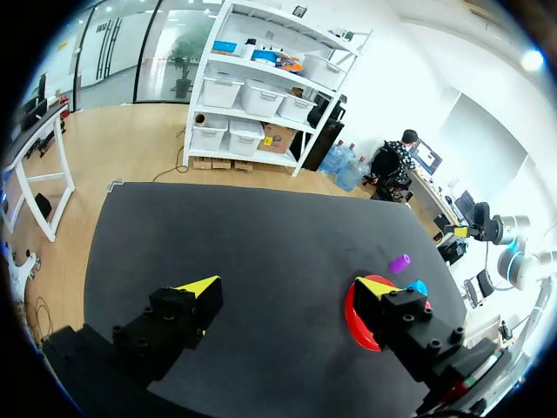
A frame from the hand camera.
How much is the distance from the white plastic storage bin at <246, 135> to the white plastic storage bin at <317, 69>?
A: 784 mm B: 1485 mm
A
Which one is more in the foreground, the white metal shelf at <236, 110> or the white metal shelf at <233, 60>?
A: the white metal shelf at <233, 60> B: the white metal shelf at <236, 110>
A
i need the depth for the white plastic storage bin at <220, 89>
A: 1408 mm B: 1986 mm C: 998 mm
C
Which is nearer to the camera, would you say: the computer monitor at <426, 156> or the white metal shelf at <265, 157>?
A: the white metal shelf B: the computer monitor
A
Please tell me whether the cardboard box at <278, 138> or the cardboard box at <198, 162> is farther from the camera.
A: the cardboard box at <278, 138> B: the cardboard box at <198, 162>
A
